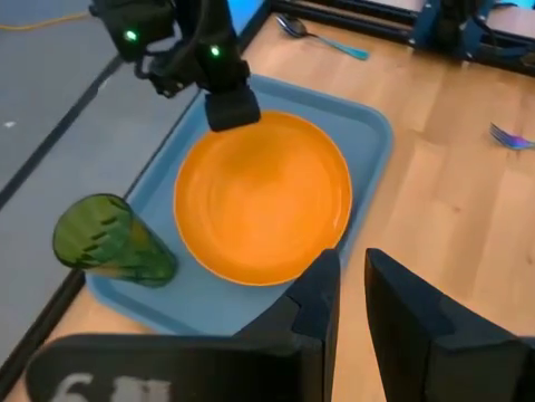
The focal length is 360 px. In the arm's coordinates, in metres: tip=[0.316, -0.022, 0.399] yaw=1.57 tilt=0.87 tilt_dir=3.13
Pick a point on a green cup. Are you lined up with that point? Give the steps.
Green cup: pixel (87, 239)
Where the gripper would land if lowered straight down: (322, 378)
Error right in the image: about -0.287 m
Error up in the image: about 0.145 m
Image right, in the arm's axes = (cos(yaw), sin(yaw)) = (cos(1.57), sin(1.57)) = (0.001, 1.000)
Image up, in the arm's axes = (-sin(yaw), cos(yaw)) = (-1.000, 0.001)
Move = error right * image right + error up * image up = -0.287 * (0.001, 1.000) + 0.145 * (-1.000, 0.001) = (-0.145, -0.287) m
New position = tip + move = (0.316, -0.022) + (-0.145, -0.287) = (0.171, -0.309) m
Distance to move = sqrt((-0.145)^2 + (-0.287)^2) = 0.322 m
Lined up (within 0.02 m)? 0.322 >= 0.02, so no
